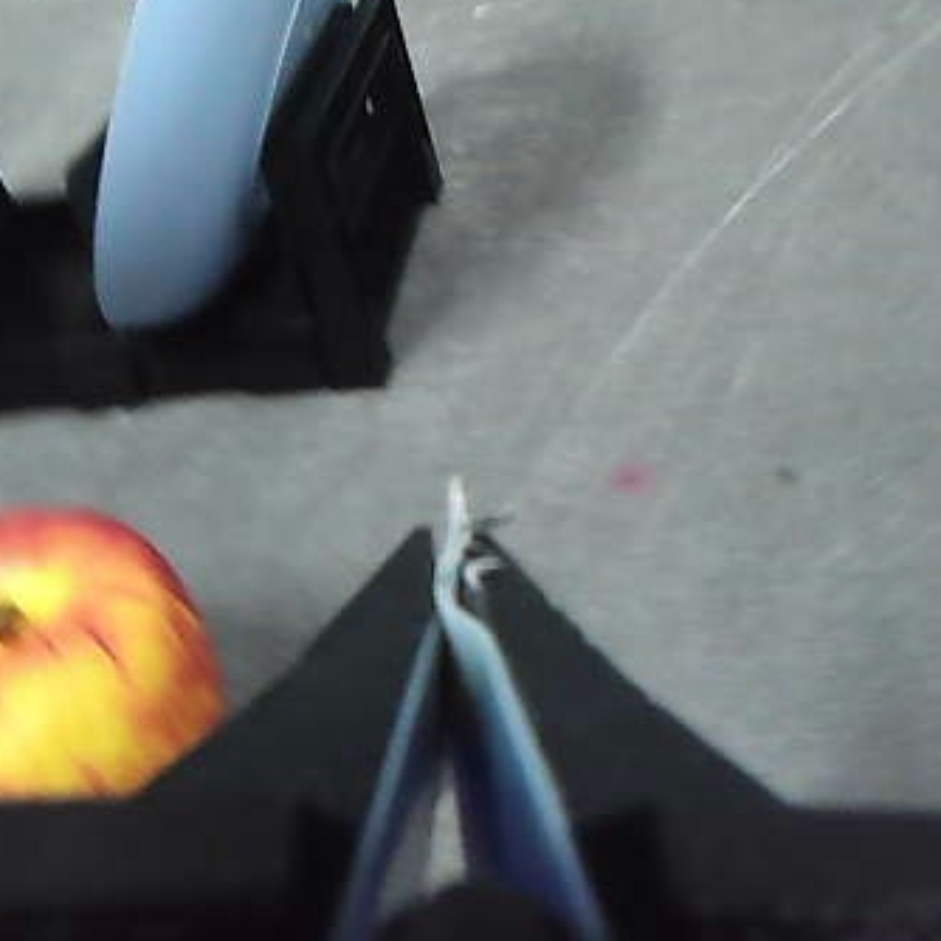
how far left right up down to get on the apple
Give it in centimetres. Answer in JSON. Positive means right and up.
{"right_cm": -7.7, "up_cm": -6.4}

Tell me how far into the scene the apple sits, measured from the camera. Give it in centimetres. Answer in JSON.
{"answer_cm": 22.4}

